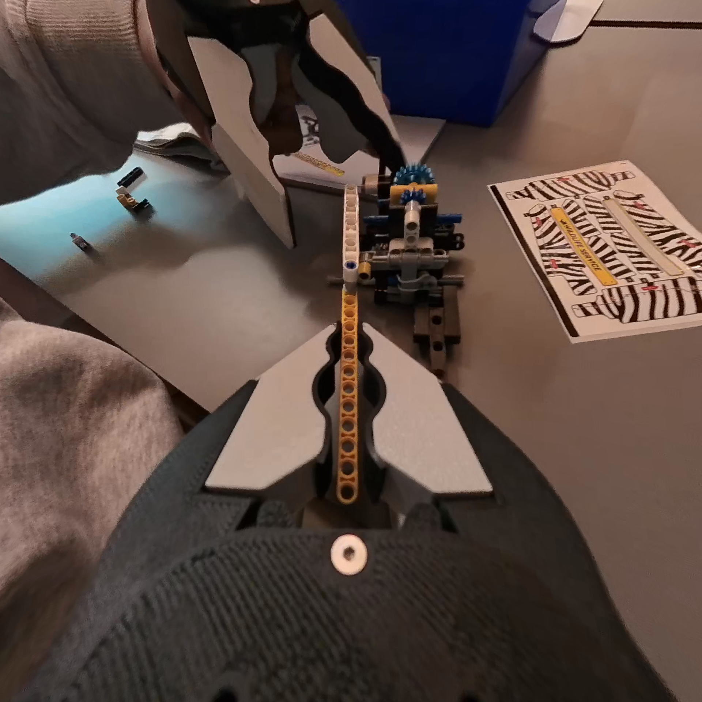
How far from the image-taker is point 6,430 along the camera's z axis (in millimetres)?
115

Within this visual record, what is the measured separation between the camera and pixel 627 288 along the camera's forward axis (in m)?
0.171

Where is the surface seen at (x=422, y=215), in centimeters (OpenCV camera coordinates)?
(3.6, -6.8, 14.8)

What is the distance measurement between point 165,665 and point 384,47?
38.4 cm

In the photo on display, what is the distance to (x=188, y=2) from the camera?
5.49 inches

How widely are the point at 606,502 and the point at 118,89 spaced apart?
37.3 centimetres

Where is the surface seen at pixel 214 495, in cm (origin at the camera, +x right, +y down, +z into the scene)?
(-2.9, 3.1, 6.3)

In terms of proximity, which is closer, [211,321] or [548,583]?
[548,583]

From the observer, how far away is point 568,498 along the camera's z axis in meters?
0.126

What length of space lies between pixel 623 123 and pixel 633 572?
0.332 m

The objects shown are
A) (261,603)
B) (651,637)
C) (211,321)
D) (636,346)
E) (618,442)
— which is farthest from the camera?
(211,321)

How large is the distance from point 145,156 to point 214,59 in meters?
0.255

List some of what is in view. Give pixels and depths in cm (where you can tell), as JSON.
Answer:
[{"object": "white beam", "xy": [350, 224], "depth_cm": 16.0}, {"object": "instruction booklet", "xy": [323, 167]}, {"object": "long yellow beam", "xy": [348, 410], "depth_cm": 12.3}, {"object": "assembly", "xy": [410, 243], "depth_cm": 15.2}]

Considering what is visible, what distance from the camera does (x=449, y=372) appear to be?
0.526ft

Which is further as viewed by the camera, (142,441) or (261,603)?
(142,441)

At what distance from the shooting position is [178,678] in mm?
38

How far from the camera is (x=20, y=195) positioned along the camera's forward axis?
0.244m

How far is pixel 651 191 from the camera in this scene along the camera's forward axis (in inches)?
8.13
